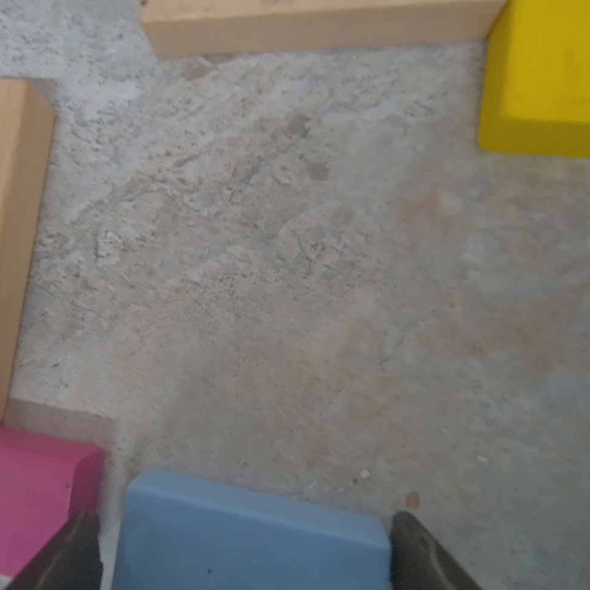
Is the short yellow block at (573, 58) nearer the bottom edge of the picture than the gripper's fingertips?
no
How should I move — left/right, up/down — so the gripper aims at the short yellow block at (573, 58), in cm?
right 7.1cm, up 9.2cm
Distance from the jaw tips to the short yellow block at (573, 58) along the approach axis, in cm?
around 3.7cm
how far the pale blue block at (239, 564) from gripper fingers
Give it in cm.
around 0.9cm
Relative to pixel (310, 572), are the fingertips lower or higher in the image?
higher
